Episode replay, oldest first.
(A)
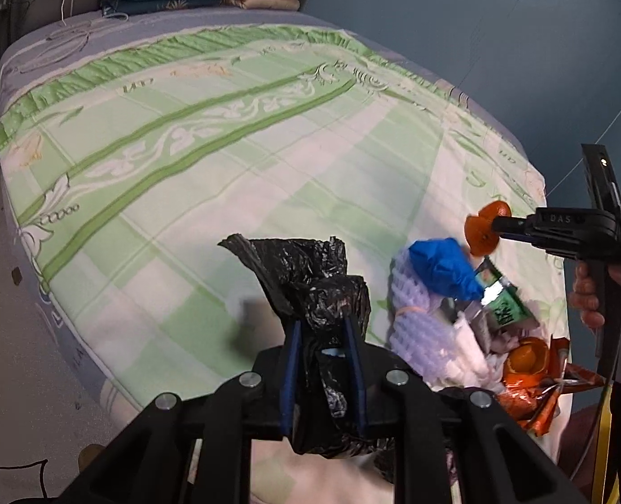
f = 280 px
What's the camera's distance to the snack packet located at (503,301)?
About 20.2 centimetres.
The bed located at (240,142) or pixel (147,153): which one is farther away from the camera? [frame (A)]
The bed located at (240,142).
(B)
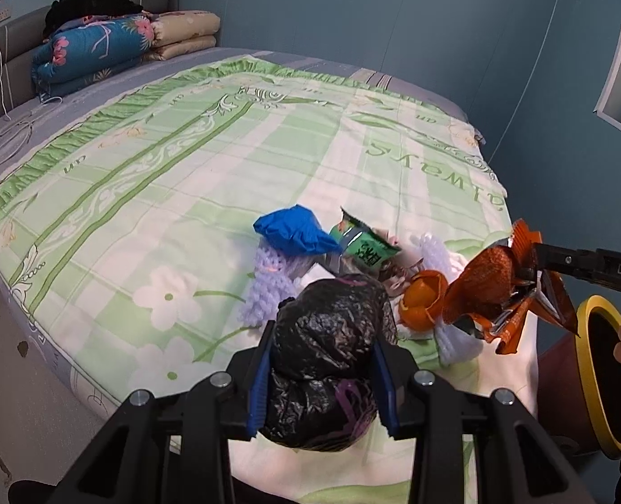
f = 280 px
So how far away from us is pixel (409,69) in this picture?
About 132.1 centimetres.
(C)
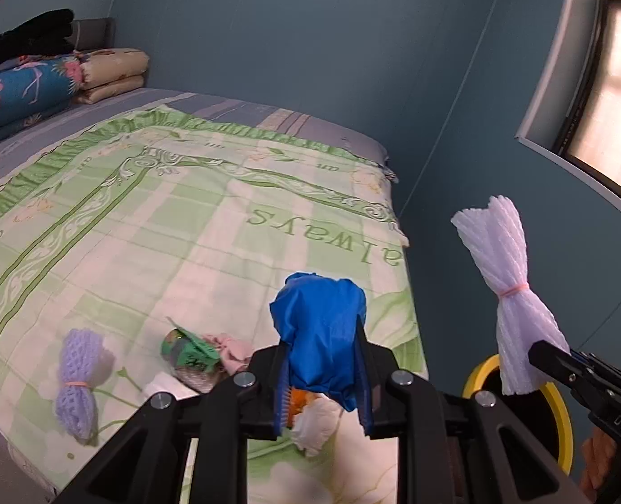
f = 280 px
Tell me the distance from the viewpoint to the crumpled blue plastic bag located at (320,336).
About 9.7 centimetres.
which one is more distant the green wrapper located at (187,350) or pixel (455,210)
Pixel (455,210).
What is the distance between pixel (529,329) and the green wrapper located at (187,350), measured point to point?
About 29.4 centimetres.
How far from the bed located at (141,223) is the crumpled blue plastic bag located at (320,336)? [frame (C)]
About 49.1 centimetres.
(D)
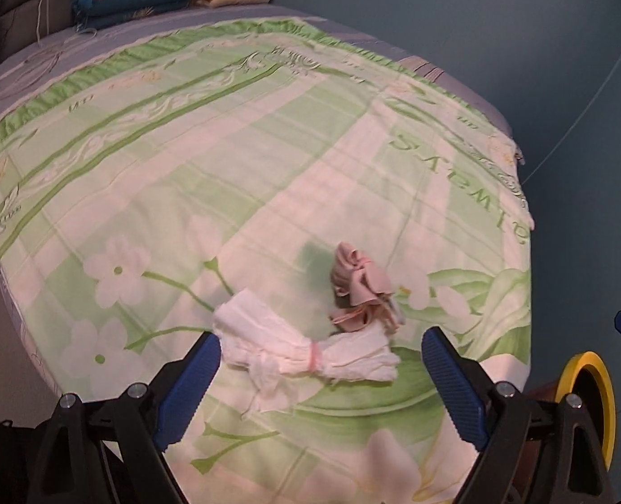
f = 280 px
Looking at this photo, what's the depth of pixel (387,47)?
About 111.8 centimetres.
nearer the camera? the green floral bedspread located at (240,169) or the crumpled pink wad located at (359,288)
The crumpled pink wad.
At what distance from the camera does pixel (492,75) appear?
About 104.0 centimetres.
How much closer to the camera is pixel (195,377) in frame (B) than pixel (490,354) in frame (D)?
6.1 centimetres.
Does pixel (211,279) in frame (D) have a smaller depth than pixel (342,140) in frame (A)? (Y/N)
Y.
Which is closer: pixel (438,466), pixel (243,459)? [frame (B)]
Pixel (438,466).
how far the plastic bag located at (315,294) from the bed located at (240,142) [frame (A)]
About 24.0 centimetres.
